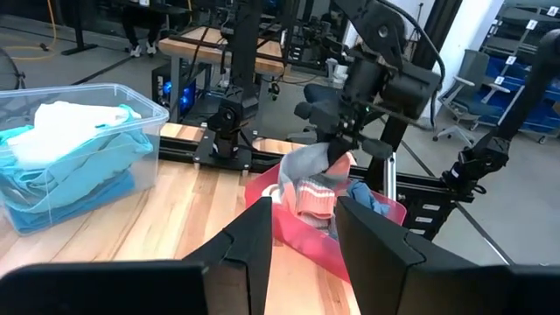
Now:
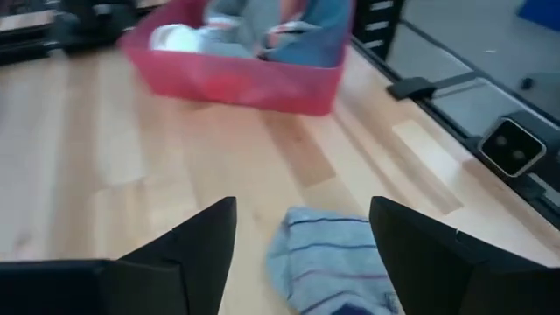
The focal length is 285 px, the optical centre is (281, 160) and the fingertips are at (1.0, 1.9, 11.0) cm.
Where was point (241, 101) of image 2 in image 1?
[303, 252]
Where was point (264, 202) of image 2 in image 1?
out of view
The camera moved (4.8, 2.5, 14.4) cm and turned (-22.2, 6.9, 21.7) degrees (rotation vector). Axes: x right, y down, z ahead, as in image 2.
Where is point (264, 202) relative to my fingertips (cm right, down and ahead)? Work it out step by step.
Same point in image 1: out of view, so can't triangulate
Depth ≈ 25.7 cm
Right of the camera = (x - centre x) · depth / focal length = (264 - 281) · 25.7 / 285 = -1.5 cm
Down from the camera = (y - centre y) · depth / focal length = (202 - 160) · 25.7 / 285 = 3.8 cm
From the fingertips = (right, down, depth) - fingertips = (-1.5, 3.8, 25.7) - (1.0, 1.9, 11.0) = (-2.5, 1.9, 14.7) cm
Is that point where the fingertips would close? no
